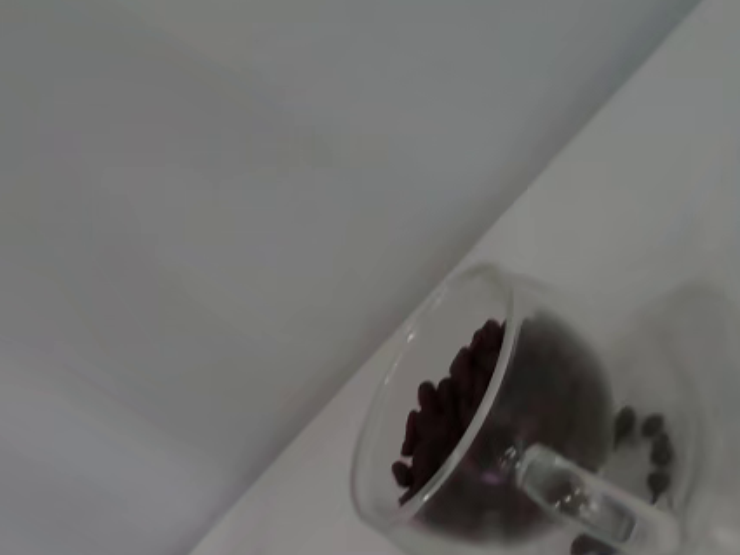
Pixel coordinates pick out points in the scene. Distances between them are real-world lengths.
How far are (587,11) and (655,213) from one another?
0.473 ft

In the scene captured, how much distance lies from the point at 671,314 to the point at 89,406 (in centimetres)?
44.7

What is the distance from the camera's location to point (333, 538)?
0.530 meters

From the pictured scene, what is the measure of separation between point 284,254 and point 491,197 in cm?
12.2

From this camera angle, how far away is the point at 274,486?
2.186 feet

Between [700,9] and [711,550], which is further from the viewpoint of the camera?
[700,9]

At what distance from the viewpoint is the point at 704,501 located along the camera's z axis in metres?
0.288

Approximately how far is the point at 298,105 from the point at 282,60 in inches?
0.98

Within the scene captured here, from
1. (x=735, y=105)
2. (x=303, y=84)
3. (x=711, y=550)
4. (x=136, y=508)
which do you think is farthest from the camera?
(x=136, y=508)

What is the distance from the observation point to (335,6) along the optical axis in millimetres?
503

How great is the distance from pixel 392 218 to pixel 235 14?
0.137 metres

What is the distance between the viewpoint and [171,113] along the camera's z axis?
54.2 cm

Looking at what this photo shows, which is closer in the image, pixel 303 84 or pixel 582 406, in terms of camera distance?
pixel 582 406

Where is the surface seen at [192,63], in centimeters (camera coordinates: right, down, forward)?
(-8.6, -10.4, 52.5)

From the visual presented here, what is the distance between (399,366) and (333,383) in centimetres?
31.1

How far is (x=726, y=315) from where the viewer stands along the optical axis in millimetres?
320

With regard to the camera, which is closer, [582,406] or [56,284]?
[582,406]

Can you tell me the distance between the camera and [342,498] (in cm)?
54.6

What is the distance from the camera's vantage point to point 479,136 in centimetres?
54.1

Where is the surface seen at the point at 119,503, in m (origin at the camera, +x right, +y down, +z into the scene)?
(-0.179, 0.162, 0.754)

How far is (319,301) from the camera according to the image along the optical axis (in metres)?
0.621

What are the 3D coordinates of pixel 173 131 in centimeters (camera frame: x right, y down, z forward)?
(-10.0, -7.5, 54.9)

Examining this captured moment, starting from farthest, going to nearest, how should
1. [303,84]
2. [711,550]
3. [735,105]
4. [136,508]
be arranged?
1. [136,508]
2. [303,84]
3. [735,105]
4. [711,550]
